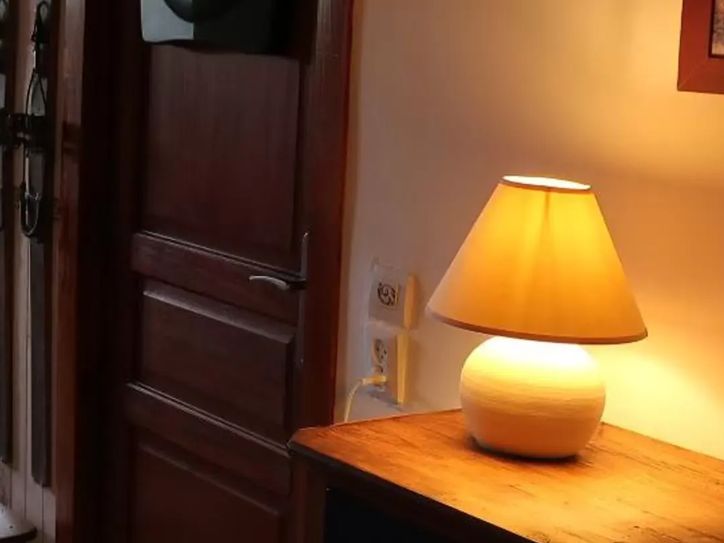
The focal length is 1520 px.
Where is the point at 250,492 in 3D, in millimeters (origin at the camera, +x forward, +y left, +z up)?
(2787, 205, -402)

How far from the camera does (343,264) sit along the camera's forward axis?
2.49m

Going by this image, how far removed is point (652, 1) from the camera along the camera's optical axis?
6.60ft

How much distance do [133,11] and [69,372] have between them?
770 millimetres

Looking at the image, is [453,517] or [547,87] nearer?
[453,517]

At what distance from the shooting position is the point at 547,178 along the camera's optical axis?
216 cm

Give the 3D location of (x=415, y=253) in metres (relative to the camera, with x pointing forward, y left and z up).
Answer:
(2.37, -0.08, 0.03)

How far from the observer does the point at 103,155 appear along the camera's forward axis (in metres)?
3.11

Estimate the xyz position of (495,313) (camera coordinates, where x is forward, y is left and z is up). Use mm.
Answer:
(1895, -158, -50)

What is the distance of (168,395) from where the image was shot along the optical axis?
300 centimetres

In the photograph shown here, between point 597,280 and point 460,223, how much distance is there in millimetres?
430

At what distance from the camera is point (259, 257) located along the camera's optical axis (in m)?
2.72

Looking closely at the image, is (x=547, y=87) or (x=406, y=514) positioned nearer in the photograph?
(x=406, y=514)

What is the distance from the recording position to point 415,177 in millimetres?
2361

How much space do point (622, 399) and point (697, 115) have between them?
0.40m

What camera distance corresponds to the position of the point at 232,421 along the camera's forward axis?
2818 mm

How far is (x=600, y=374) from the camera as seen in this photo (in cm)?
200

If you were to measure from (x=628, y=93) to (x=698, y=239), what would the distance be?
21 centimetres

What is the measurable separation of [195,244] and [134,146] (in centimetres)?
29

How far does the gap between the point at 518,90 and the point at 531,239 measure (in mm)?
353
